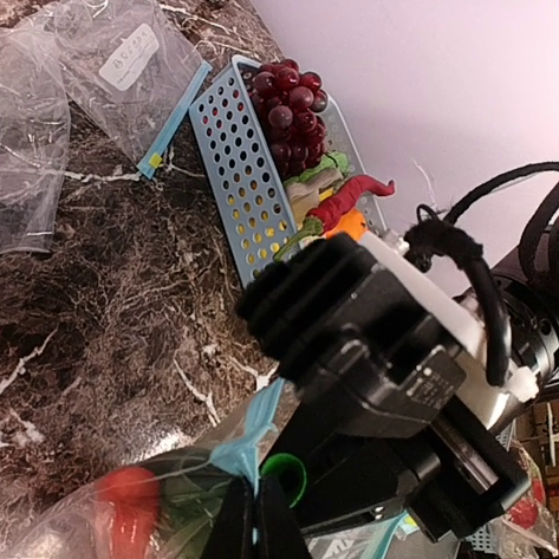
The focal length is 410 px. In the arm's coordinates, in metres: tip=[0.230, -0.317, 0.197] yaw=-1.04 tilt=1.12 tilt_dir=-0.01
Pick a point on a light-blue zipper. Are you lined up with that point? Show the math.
Light-blue zipper: pixel (147, 166)
Going straight down, the gripper lands at: (35, 462)
Offset right in the picture: about 0.045 m
Offset up in the picture: about 0.240 m
Picture right, in the arm's axes = (cos(yaw), sin(yaw)) = (cos(-1.04), sin(-1.04)) = (0.506, -0.862)
Picture up, in the arm's axes = (-sin(yaw), cos(yaw)) = (0.862, 0.506)
Move = offset right * picture right + offset up * picture up = 0.045 * (0.506, -0.862) + 0.240 * (0.862, 0.506) = (0.230, 0.083) m
Target = tip + move = (0.230, -0.317) + (0.230, 0.083) = (0.460, -0.234) m
Distance to move = sqrt(0.230^2 + 0.083^2) = 0.245 m
Lined up (within 0.02 m)? 0.245 >= 0.02, so no
